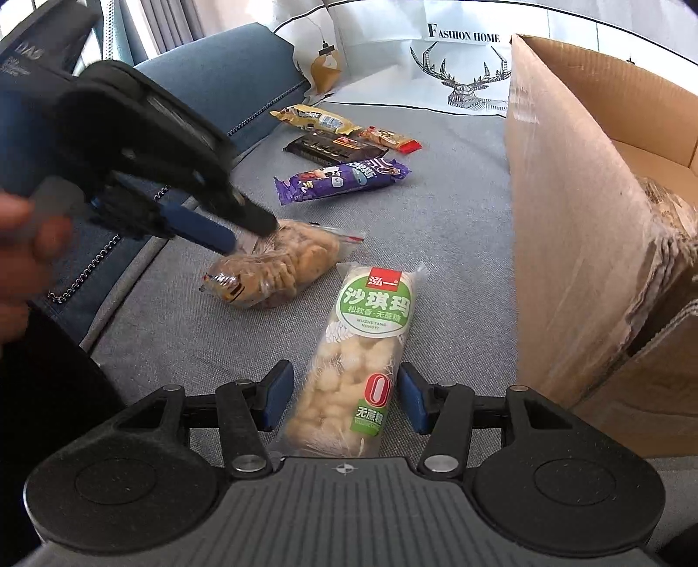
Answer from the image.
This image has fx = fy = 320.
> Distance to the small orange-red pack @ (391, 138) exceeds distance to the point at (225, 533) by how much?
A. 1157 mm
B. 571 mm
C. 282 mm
C.
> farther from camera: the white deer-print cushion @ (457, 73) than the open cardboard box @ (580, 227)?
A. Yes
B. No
A.
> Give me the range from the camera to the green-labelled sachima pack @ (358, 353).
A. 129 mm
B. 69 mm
A.
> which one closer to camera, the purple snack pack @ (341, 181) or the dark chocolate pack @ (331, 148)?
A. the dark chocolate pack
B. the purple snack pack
B.
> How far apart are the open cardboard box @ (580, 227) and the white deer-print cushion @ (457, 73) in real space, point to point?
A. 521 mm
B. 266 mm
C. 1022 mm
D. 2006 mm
A.
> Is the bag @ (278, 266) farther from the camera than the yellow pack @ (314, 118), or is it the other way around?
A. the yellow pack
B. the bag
A.
